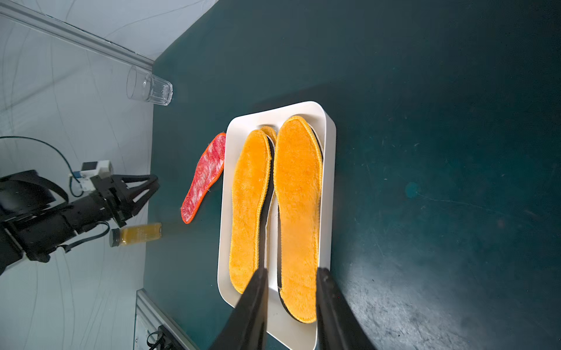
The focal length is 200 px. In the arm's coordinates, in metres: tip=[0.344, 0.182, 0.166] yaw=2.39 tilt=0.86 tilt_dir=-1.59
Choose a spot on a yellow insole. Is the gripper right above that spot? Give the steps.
Yellow insole: at (299, 162)
Where the gripper would land: (372, 238)
Error right in the image: about -0.074 m
Error up in the image: about 0.082 m
Image right, in the arm's axes = (cos(yaw), sin(yaw)) = (cos(2.39), sin(2.39)) = (-0.731, 0.683)
Image up, in the arm's axes = (-sin(yaw), cos(yaw)) = (-0.683, -0.731)
Move = error right * image right + error up * image up = -0.074 * (-0.731, 0.683) + 0.082 * (-0.683, -0.731) = (-0.002, -0.110) m
Goal = tip + move = (0.344, 0.182) + (-0.002, -0.110) = (0.342, 0.072) m
Distance to move = sqrt((-0.002)^2 + (-0.110)^2) = 0.110 m
Lined up (within 0.02 m)? 0.110 >= 0.02, so no
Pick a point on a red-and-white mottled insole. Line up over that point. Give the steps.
Red-and-white mottled insole: at (209, 169)
Where the gripper would land: (372, 238)
Error right in the image: about -0.314 m
Error up in the image: about 0.098 m
Image right, in the arm's axes = (cos(yaw), sin(yaw)) = (cos(2.39), sin(2.39)) = (-0.731, 0.683)
Image up, in the arm's axes = (-sin(yaw), cos(yaw)) = (-0.683, -0.731)
Move = error right * image right + error up * image up = -0.314 * (-0.731, 0.683) + 0.098 * (-0.683, -0.731) = (0.163, -0.286) m
Goal = tip + move = (0.344, 0.182) + (0.163, -0.286) = (0.507, -0.104) m
Distance to move = sqrt(0.163^2 + (-0.286)^2) = 0.329 m
Lined up to begin with (within 0.02 m)? 0.329 >= 0.02, so no
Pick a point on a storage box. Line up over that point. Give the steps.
Storage box: at (297, 334)
Where the gripper would land: (372, 238)
Error right in the image: about -0.091 m
Error up in the image: about -0.116 m
Image right, in the arm's axes = (cos(yaw), sin(yaw)) = (cos(2.39), sin(2.39)) = (-0.731, 0.683)
Image up, in the arm's axes = (-sin(yaw), cos(yaw)) = (-0.683, -0.731)
Move = error right * image right + error up * image up = -0.091 * (-0.731, 0.683) + (-0.116) * (-0.683, -0.731) = (0.146, 0.023) m
Goal = tip + move = (0.344, 0.182) + (0.146, 0.023) = (0.490, 0.205) m
Distance to move = sqrt(0.146^2 + 0.023^2) = 0.148 m
Lined up to begin with (within 0.02 m)? 0.148 >= 0.02, so no
